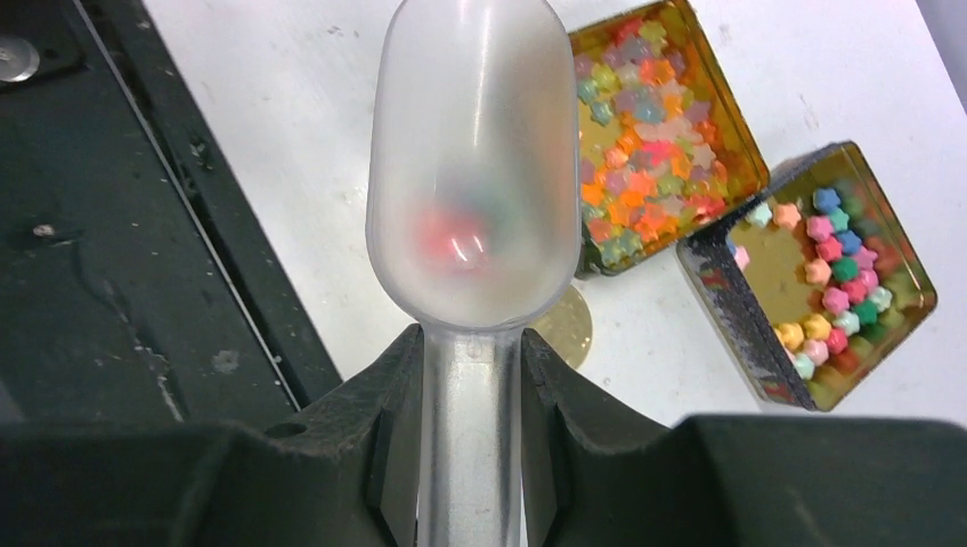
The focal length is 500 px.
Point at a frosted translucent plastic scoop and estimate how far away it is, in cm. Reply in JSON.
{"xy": [471, 215], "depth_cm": 13.1}
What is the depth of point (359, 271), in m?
0.350
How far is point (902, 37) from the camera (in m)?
0.520
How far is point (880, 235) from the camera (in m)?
0.447
